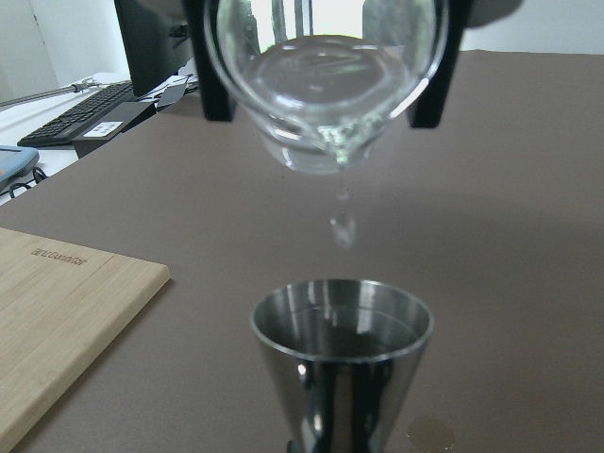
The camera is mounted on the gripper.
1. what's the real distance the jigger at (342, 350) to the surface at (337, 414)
about 3.3cm
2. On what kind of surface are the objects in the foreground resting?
They are resting on a plain brown tabletop.
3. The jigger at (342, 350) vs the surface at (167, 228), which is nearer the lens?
the jigger at (342, 350)
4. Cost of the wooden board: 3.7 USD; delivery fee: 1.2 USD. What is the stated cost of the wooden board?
The stated cost of the wooden board is 3.7 USD.
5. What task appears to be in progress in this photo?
A clear liquid is being poured from one vessel into another.
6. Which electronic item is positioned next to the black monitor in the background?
A black keyboard is next to the monitor.
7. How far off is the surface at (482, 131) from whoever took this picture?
about 71.3cm
